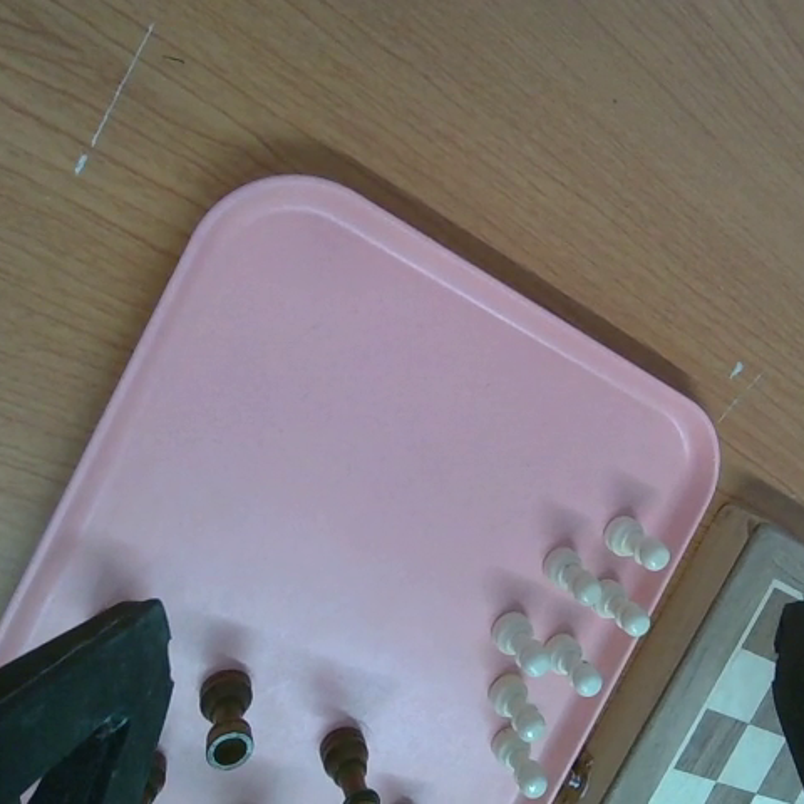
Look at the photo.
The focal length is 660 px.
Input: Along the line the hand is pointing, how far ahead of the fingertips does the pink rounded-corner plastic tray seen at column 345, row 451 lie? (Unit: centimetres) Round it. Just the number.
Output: 12
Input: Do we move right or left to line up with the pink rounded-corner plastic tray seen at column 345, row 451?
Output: left
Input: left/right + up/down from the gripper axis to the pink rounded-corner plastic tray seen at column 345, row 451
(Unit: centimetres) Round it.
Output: 4 left / 4 down
